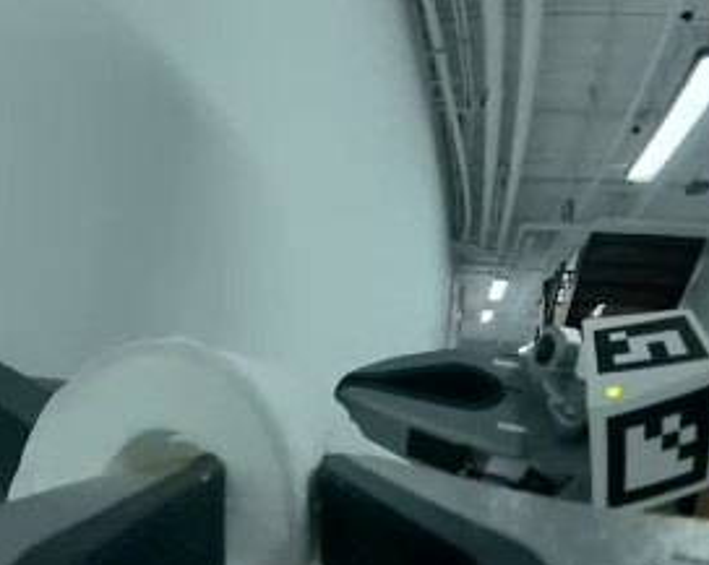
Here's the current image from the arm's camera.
[request] what is distance of the roll at column 170, row 417 to the camera
I need it in millimetres. Just the number.
[reply] 99
[request] what is distance of point column 590, row 136 to the camera
I need it in millimetres. Just the number.
[reply] 2393
[request] what is distance of point column 259, row 105 to the camera
I need it in millimetres. Just the number.
[reply] 409
[request] what is distance of point column 486, row 45 to the camera
I need it in millimetres. Just the number.
[reply] 1531
